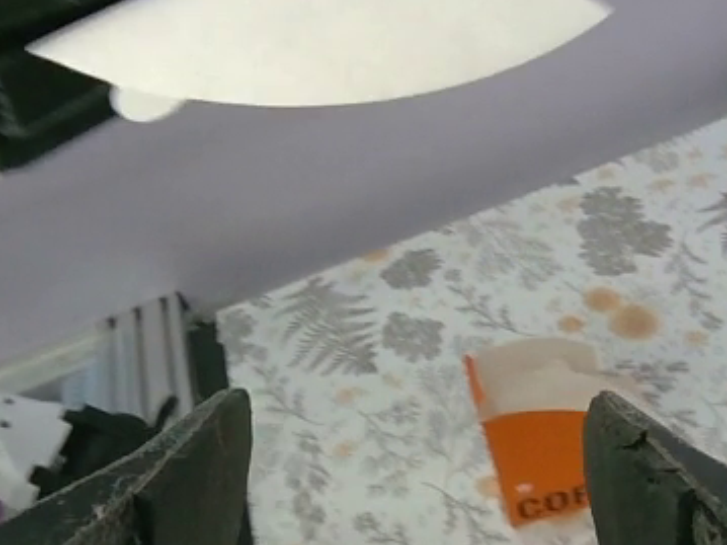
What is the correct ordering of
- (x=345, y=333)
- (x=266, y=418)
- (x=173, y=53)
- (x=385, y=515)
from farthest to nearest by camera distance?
(x=345, y=333) > (x=266, y=418) > (x=385, y=515) > (x=173, y=53)

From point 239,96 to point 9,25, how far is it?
2.92 inches

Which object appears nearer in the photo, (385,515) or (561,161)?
(385,515)

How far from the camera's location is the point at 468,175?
2.897 feet

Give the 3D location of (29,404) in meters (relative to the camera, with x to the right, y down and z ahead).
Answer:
(-0.224, 0.089, 0.545)

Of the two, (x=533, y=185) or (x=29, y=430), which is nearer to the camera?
(x=29, y=430)

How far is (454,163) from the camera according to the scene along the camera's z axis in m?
0.869

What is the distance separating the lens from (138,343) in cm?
83.4

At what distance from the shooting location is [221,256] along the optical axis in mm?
871

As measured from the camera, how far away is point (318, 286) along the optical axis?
81.9cm

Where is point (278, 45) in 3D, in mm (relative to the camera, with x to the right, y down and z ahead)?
(-22, -59, 211)

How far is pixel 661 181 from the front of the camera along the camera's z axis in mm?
787

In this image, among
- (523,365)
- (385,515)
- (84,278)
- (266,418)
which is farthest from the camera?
(84,278)

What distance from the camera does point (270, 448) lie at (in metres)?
0.684

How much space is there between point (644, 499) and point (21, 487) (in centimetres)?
49.9

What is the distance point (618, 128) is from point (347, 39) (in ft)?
2.472

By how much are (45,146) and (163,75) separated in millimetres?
59

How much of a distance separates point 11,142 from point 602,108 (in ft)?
2.442

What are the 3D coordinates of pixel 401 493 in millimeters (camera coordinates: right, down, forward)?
(30, 173, 613)

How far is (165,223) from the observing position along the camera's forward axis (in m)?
0.830

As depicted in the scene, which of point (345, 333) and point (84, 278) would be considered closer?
point (345, 333)

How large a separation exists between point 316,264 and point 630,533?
0.801 meters

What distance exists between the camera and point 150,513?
3.73 inches
